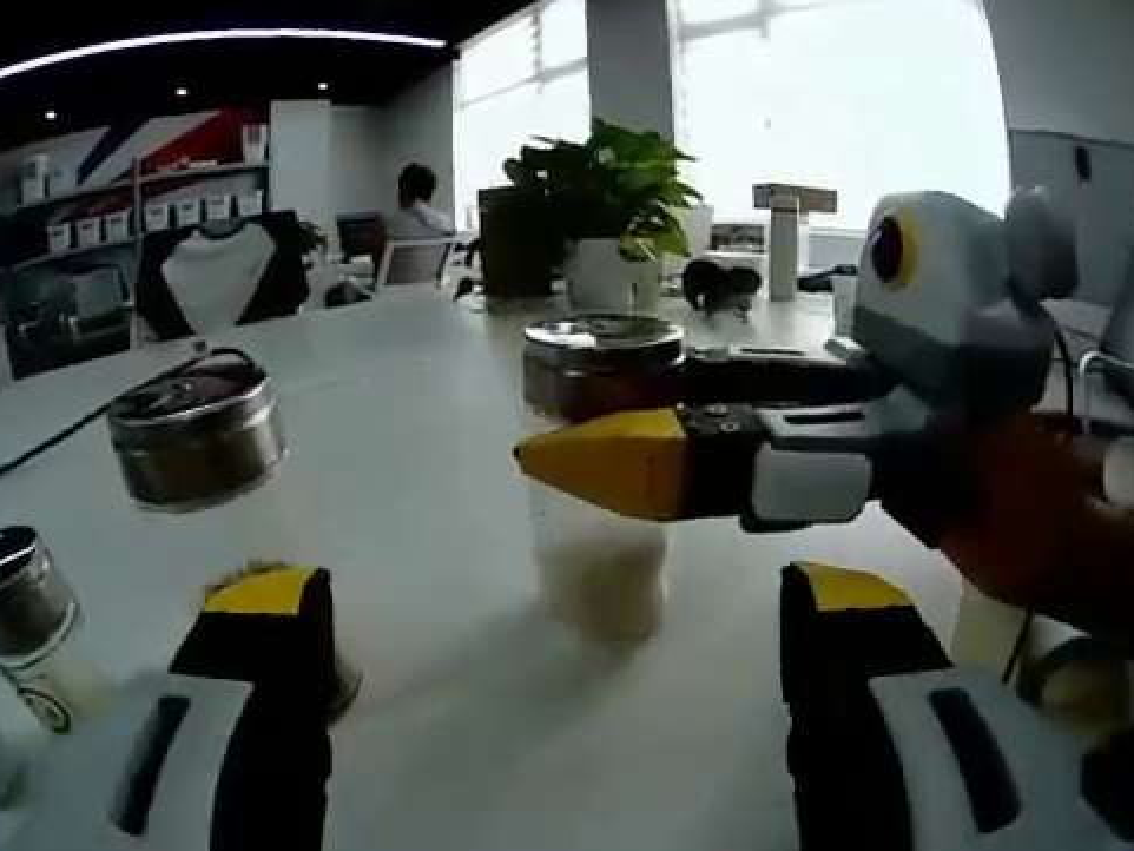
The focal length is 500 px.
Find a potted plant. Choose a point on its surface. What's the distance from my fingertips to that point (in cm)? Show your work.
Where the fingertips would meet: pixel (552, 546), depth ≈ 12.4 cm
Potted plant: pixel (609, 192), depth ≈ 86.9 cm
Forward = object depth - fingertip depth = 86.9 - 12.4 = 74.5 cm
Right of the fingertips ≈ 8.8 cm
Down from the fingertips ≈ -34.6 cm
Distance = sqrt(forward^2 + right^2 + down^2) = sqrt(74.5^2 + 8.8^2 + (-34.6)^2) = 82.6 cm
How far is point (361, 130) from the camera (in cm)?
471.9
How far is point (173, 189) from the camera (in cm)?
343.1
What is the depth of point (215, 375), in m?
0.120
